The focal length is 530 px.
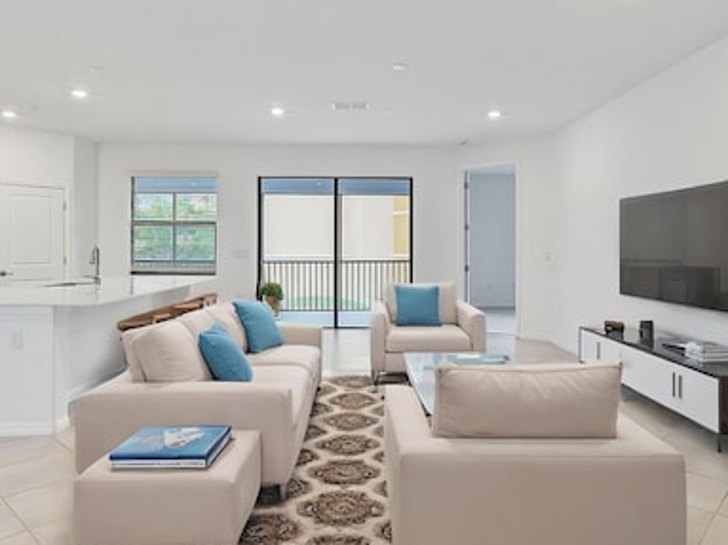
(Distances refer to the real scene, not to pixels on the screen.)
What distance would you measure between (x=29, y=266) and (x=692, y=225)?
715cm

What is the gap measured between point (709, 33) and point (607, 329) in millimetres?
2355

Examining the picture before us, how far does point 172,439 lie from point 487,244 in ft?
26.9

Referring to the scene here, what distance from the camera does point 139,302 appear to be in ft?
16.0

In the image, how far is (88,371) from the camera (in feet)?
13.3

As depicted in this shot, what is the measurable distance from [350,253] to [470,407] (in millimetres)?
6797

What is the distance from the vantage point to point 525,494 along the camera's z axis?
1565 millimetres

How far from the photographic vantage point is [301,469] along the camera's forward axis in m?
2.95

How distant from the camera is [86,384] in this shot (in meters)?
4.03

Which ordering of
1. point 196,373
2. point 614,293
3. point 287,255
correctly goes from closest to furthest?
point 196,373
point 614,293
point 287,255

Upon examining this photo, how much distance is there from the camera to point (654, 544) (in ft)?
5.12

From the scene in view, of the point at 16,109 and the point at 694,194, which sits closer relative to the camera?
the point at 694,194

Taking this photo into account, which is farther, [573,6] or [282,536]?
[573,6]

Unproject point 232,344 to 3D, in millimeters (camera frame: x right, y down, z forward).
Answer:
(-693, 377, 2864)

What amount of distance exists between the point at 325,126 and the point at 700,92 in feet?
12.7

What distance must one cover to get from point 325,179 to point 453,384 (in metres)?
6.27

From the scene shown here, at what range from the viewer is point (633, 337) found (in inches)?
170

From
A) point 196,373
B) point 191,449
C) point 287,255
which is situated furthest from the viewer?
point 287,255

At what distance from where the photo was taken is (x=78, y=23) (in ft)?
11.2

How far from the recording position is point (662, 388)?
11.9 feet

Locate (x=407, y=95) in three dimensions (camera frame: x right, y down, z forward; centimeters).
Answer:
(42, -170, 498)

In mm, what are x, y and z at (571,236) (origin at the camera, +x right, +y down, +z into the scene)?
(2454, -437, 6176)

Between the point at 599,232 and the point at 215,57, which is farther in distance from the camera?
the point at 599,232
